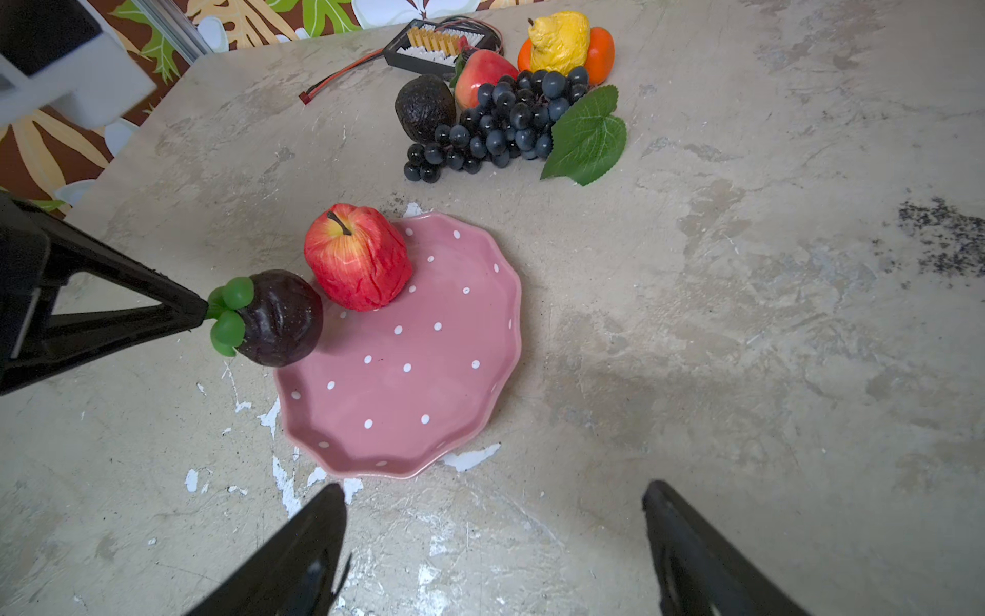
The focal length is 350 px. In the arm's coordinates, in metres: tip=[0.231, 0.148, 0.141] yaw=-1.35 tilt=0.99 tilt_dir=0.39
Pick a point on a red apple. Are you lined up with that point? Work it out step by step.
Red apple: pixel (357, 267)
Going straight down, the gripper lands at: (544, 511)
Offset right in the image ≈ -0.108 m
Offset up in the image ≈ 0.131 m
Image right, in the arm's axes = (cos(yaw), sin(yaw)) = (cos(-1.35), sin(-1.35)) = (0.219, -0.976)
Image up, in the arm's axes = (-sin(yaw), cos(yaw)) = (0.976, 0.219)
Move = offset right × image right + offset up × image up = -0.108 × (0.219, -0.976) + 0.131 × (0.976, 0.219) = (0.104, 0.134) m
New position = tip + move = (0.231, 0.148) + (0.104, 0.134) = (0.335, 0.282) m
Distance to move = √(0.104² + 0.134²) = 0.170 m
Lined up (within 0.02 m)? 0.170 ≥ 0.02, so no
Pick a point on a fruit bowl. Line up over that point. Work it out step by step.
Fruit bowl: pixel (421, 373)
Going straight down, the gripper lands at: (544, 511)
Offset right in the image ≈ -0.082 m
Offset up in the image ≈ 0.080 m
Image right, in the arm's axes = (cos(yaw), sin(yaw)) = (cos(-1.35), sin(-1.35)) = (0.219, -0.976)
Image up, in the arm's axes = (-sin(yaw), cos(yaw)) = (0.976, 0.219)
Move = offset right × image right + offset up × image up = -0.082 × (0.219, -0.976) + 0.080 × (0.976, 0.219) = (0.060, 0.098) m
New position = tip + move = (0.231, 0.148) + (0.060, 0.098) = (0.291, 0.246) m
Distance to move = √(0.060² + 0.098²) = 0.115 m
Lined up before the move (within 0.02 m)? 0.115 ≥ 0.02, so no
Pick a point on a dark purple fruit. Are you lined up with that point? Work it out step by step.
Dark purple fruit: pixel (282, 317)
Going straight down, the gripper lands at: (544, 511)
Offset right in the image ≈ -0.150 m
Offset up in the image ≈ 0.097 m
Image right, in the arm's axes = (cos(yaw), sin(yaw)) = (cos(-1.35), sin(-1.35)) = (0.219, -0.976)
Image up, in the arm's axes = (-sin(yaw), cos(yaw)) = (0.976, 0.219)
Move = offset right × image right + offset up × image up = -0.150 × (0.219, -0.976) + 0.097 × (0.976, 0.219) = (0.062, 0.168) m
New position = tip + move = (0.231, 0.148) + (0.062, 0.168) = (0.293, 0.316) m
Distance to move = √(0.062² + 0.168²) = 0.179 m
Lined up (within 0.02 m)? 0.179 ≥ 0.02, so no
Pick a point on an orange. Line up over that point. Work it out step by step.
Orange: pixel (602, 53)
Going straight down, the gripper lands at: (544, 511)
Offset right in the image ≈ 0.080 m
Offset up in the image ≈ 0.351 m
Image right, in the arm's axes = (cos(yaw), sin(yaw)) = (cos(-1.35), sin(-1.35)) = (0.219, -0.976)
Image up, in the arm's axes = (-sin(yaw), cos(yaw)) = (0.976, 0.219)
Move = offset right × image right + offset up × image up = 0.080 × (0.219, -0.976) + 0.351 × (0.976, 0.219) = (0.360, -0.001) m
New position = tip + move = (0.231, 0.148) + (0.360, -0.001) = (0.591, 0.147) m
Distance to move = √(0.360² + (-0.001)²) = 0.360 m
Lined up before the move (within 0.02 m)? 0.360 ≥ 0.02, so no
